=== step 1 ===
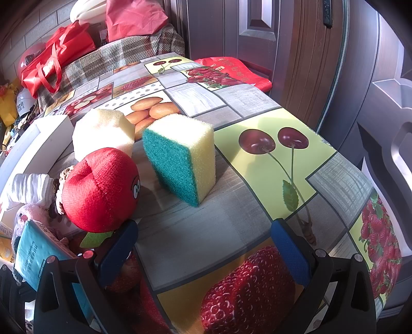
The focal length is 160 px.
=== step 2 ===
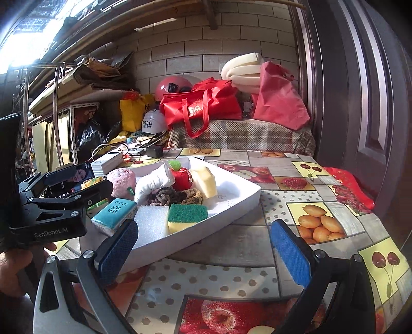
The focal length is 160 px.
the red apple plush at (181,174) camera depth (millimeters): 321
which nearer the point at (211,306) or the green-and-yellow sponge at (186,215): point at (211,306)
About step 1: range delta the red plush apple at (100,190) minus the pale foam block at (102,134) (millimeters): -23
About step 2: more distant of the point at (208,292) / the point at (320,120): point at (320,120)
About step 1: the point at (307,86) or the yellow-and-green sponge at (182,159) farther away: point at (307,86)
